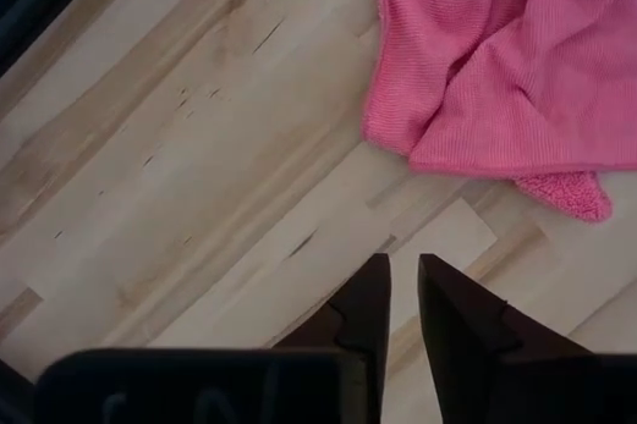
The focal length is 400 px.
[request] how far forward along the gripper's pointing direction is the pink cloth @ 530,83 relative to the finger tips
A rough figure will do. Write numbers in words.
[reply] fourteen centimetres
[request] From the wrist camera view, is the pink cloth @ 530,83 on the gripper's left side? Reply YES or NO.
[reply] NO
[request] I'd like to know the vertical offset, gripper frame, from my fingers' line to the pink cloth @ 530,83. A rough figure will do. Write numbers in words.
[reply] five centimetres up
